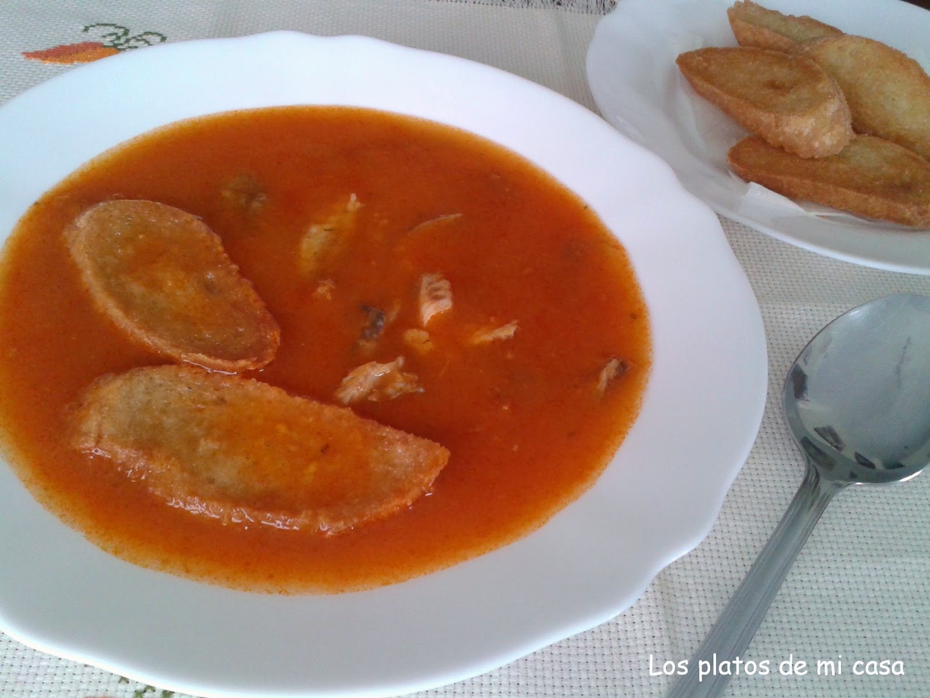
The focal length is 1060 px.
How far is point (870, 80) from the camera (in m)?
0.408
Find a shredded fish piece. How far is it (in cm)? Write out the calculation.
Position in the image: (378, 383)
Edges: (336, 390), (418, 377)
Apparent size = sqrt((418 - 336)^2 + (390 - 377)^2) = 83 px
Actual size: about 2.4 cm
Distance from the camera = focal length * actual size / apparent size = 1060 * 2.4 / 83 = 30.7 cm
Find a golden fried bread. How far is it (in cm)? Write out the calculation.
Position in the image: (252, 449)
Edges: (74, 412), (428, 488)
Apparent size = sqrt((428 - 74)^2 + (488 - 412)^2) = 362 px
Actual size: about 9.9 cm
Distance from the camera = focal length * actual size / apparent size = 1060 * 9.9 / 362 = 29.0 cm
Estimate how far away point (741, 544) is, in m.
0.307
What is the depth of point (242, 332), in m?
0.315
